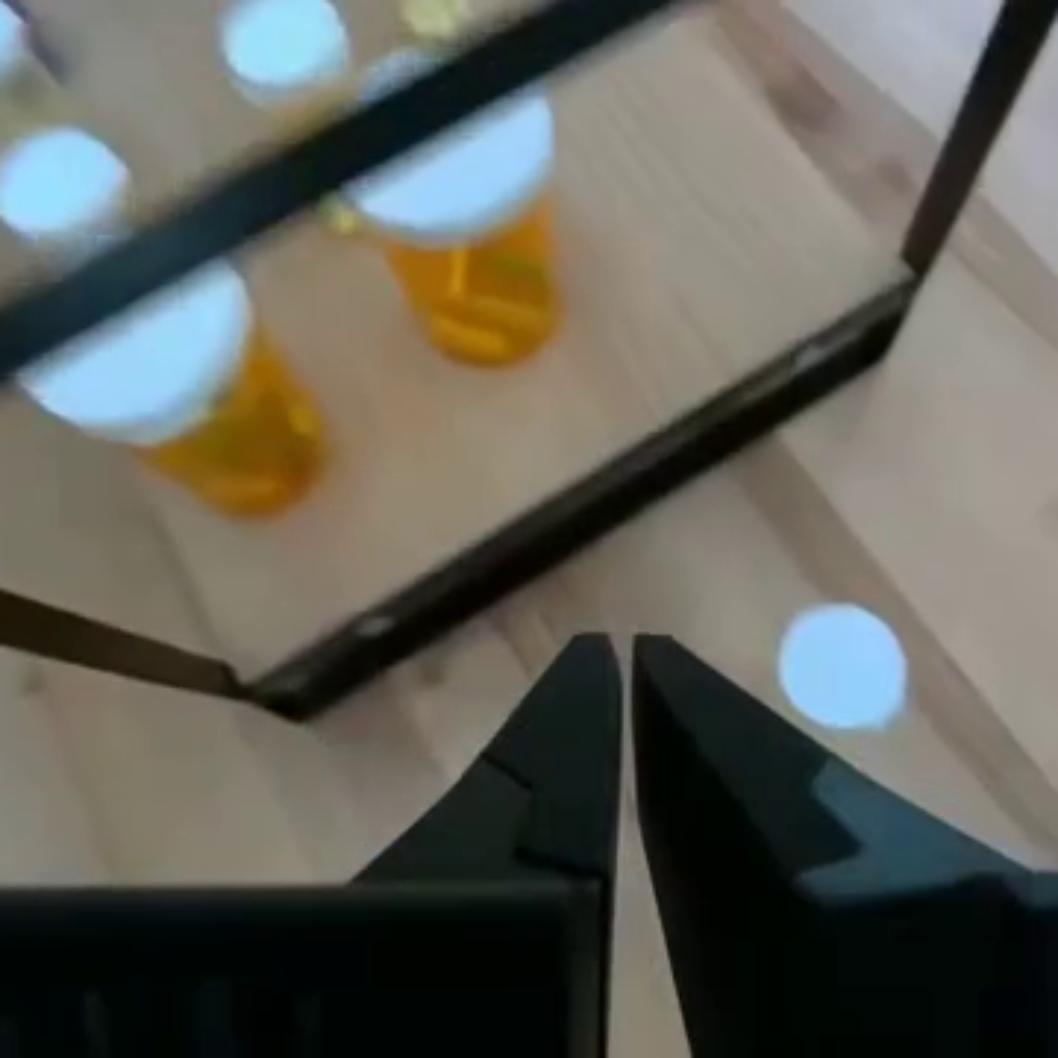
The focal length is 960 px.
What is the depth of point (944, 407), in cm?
27.6
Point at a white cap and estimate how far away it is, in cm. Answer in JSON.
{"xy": [265, 54], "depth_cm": 21.1}
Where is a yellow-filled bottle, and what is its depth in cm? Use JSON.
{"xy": [454, 204], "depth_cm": 18.6}
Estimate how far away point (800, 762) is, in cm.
7.5
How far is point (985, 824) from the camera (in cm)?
24.1
